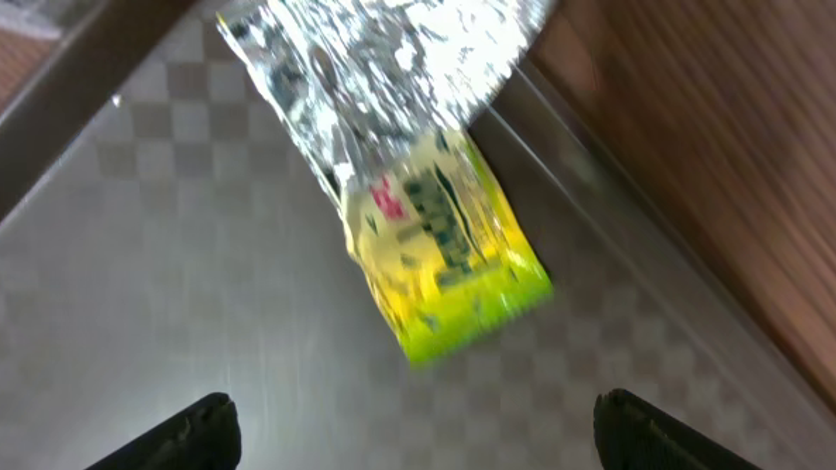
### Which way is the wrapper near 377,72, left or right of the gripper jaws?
left

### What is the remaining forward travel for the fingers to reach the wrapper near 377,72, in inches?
about 3.3 in

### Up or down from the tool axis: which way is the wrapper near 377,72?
up

